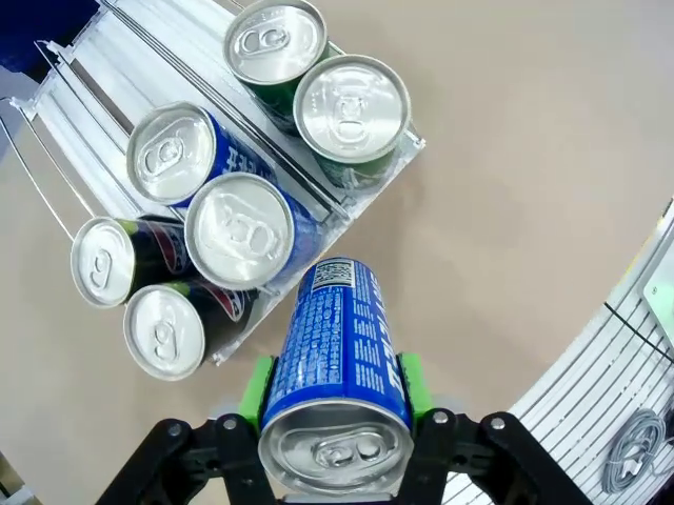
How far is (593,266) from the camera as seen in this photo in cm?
29.5

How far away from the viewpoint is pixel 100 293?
0.19 meters

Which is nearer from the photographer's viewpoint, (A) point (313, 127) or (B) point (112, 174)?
(A) point (313, 127)

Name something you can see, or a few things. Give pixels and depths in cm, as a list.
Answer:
- dispenser (100, 63): 30.8 cm
- blue-and-white beverage can (335, 348): 12.7 cm

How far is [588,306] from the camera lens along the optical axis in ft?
0.97

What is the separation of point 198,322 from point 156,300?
27 millimetres

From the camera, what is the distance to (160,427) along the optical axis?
0.315ft

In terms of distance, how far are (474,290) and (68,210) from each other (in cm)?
39.8

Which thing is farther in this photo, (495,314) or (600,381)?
(600,381)

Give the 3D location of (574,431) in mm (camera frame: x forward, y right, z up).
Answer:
(433, 343, -257)

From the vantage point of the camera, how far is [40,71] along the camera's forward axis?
0.30m

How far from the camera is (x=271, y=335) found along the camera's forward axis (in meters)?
0.31

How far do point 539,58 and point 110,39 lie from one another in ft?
1.43

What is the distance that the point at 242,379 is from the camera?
317mm

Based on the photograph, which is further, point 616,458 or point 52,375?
point 616,458

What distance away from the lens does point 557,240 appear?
29.6cm

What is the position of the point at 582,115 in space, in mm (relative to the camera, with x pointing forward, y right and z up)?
(289, 231, 132)

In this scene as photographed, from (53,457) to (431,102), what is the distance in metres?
0.59
